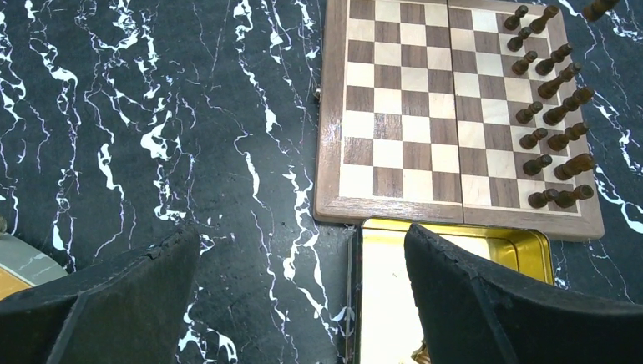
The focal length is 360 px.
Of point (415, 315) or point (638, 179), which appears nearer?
point (415, 315)

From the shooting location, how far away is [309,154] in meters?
0.386

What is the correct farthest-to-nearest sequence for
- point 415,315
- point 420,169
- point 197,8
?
point 197,8
point 420,169
point 415,315

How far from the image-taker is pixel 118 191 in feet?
1.163

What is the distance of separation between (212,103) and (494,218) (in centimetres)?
31.6

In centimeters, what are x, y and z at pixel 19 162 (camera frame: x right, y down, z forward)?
(-31.0, -2.0, 35.4)

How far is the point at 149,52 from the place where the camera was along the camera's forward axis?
41.1cm

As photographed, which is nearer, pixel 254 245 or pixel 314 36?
pixel 254 245

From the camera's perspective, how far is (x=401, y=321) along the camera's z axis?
0.335 metres

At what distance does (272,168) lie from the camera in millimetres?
378

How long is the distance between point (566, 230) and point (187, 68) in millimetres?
434

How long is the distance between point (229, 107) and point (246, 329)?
0.231 metres

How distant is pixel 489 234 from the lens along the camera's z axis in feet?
1.158

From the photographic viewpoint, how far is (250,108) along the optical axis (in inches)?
15.68

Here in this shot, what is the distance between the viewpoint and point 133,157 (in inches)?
14.47

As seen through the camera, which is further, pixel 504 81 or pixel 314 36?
pixel 314 36

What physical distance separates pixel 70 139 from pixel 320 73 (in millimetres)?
280

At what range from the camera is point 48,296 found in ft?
0.227

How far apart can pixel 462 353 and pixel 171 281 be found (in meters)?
0.090

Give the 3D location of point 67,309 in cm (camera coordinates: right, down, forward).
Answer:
(-4.7, 2.4, 6.4)

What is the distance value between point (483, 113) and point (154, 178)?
35.2cm

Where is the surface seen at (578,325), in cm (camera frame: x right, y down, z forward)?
(4.0, 2.2, 5.6)

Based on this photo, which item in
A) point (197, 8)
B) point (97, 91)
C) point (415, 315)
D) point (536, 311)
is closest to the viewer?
point (536, 311)
